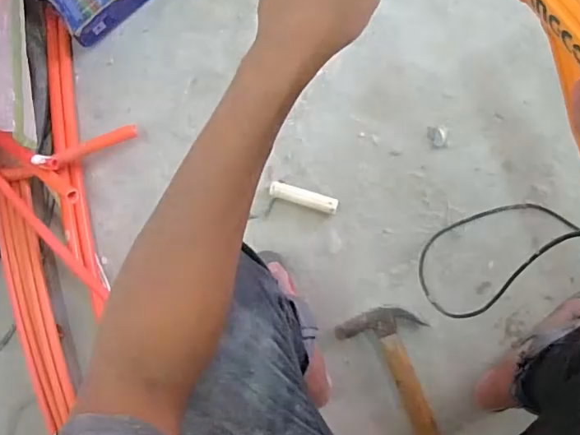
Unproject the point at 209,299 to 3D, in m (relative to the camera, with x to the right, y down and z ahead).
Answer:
(-0.053, 0.053, 0.324)

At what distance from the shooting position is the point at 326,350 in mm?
795

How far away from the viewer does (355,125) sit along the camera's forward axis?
0.81 metres

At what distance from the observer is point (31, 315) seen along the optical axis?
0.80m

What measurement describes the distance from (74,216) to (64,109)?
209 mm

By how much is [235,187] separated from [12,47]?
25.57 inches

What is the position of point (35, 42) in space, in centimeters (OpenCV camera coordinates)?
(-52.8, -34.5, 89.1)

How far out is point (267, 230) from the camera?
821 millimetres

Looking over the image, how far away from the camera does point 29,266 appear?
0.81 metres

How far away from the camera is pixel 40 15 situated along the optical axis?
0.91m

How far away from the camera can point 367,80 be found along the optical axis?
0.82 m

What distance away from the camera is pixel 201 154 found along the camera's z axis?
1.008 ft

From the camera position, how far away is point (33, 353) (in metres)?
0.80

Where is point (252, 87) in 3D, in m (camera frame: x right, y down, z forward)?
(-0.024, -0.078, 0.300)
